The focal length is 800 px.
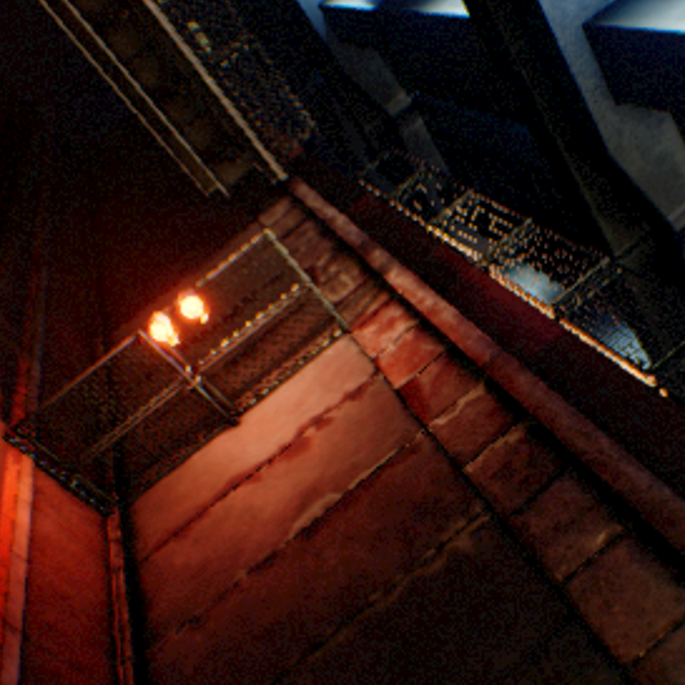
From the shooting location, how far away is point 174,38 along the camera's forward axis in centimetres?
2033

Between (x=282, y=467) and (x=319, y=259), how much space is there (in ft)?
20.0

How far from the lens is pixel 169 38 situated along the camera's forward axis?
67.5ft

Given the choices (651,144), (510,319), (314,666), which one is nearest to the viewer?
(314,666)

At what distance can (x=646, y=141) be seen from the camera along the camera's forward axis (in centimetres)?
2105

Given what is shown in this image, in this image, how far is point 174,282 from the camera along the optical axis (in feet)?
71.4

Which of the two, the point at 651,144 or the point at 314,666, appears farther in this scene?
the point at 651,144

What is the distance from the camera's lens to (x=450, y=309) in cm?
1203

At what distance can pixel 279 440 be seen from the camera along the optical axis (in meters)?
12.7

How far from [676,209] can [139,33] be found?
1455cm

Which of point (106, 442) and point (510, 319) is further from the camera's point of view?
point (106, 442)

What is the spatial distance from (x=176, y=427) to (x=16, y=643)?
6308mm

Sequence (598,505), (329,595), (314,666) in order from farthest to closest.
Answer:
(329,595), (314,666), (598,505)

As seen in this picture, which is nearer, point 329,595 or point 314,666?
point 314,666

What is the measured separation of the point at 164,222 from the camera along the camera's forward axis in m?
27.0

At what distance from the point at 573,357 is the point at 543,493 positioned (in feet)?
7.83

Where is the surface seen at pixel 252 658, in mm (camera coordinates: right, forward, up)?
(-994, 9311, -3686)

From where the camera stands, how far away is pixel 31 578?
415 inches

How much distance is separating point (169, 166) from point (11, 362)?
18.3 metres

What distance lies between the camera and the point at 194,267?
71.3 ft

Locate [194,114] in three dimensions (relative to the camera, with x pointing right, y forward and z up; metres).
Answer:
(-3.51, 23.00, 5.73)

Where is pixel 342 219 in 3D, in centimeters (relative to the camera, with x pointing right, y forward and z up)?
(17, 1745, 245)

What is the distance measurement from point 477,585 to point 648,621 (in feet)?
6.60
